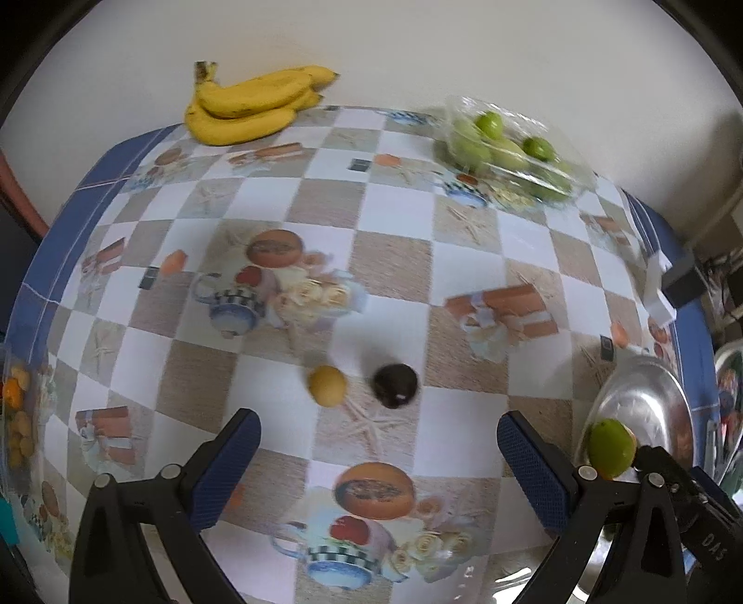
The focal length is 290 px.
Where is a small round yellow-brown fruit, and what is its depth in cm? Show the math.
Pixel: (326, 382)
Opposite edges: (327, 365), (327, 407)
Size in pixels = 407 − 365 = 42 px
Physical size ≈ 2.6 cm
Distance = focal length × physical size / size in pixels = 290 × 2.6 / 42 = 18.0 cm
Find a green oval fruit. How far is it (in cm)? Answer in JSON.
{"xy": [488, 122], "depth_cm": 27.2}
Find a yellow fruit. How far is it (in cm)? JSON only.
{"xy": [207, 128], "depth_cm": 26.2}
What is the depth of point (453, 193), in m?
0.260
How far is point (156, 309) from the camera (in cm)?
19.8
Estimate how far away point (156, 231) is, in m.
0.228
